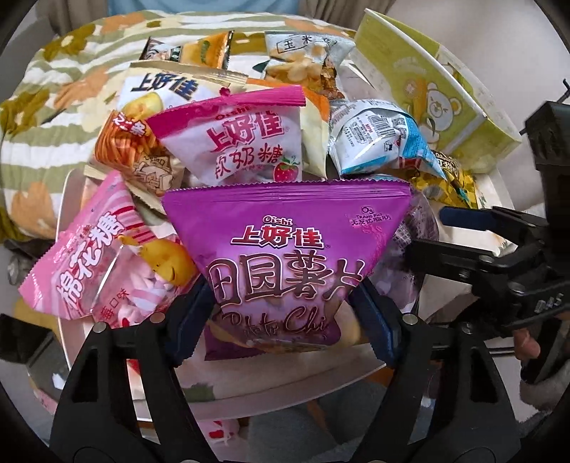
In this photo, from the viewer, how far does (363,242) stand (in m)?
0.076

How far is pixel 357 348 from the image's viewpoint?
0.541ft

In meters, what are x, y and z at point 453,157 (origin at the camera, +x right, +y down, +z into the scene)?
(0.233, -0.086, 0.229)

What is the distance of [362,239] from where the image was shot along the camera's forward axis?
7.6 cm

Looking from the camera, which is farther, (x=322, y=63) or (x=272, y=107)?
(x=322, y=63)

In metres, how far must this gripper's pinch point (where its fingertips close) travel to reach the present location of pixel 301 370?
0.089

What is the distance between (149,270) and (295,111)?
144 millimetres

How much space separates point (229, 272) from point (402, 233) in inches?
3.50

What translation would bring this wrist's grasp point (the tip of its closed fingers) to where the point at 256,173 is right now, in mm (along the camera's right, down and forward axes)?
(-20, -68, 25)

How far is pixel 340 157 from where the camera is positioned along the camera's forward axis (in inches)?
7.36

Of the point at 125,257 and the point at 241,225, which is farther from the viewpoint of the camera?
the point at 125,257

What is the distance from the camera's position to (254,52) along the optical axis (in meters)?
0.612

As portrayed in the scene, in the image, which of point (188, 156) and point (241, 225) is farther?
point (188, 156)

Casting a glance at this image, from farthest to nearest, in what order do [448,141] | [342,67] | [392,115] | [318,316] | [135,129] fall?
[342,67] > [448,141] > [392,115] > [135,129] > [318,316]

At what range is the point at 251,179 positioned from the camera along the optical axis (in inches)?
6.19

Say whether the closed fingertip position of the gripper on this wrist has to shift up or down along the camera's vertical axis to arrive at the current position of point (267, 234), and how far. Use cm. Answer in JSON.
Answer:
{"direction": "up", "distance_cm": 3.0}

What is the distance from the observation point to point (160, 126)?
0.119 meters

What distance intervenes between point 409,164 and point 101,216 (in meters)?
0.267

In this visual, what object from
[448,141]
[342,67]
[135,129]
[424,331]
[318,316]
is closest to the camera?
[424,331]

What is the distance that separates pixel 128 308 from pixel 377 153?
0.750ft

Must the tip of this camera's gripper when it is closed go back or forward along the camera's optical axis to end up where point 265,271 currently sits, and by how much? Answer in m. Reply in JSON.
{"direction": "back", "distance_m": 0.052}

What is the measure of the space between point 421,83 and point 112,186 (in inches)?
15.08

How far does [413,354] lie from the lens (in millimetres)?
52

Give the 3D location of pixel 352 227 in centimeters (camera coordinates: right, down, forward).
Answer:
(2.4, 0.3, 7.5)

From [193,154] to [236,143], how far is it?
3.1 cm

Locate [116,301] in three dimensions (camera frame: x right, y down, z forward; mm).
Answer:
(-97, 48, 92)

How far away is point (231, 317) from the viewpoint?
8.7 centimetres
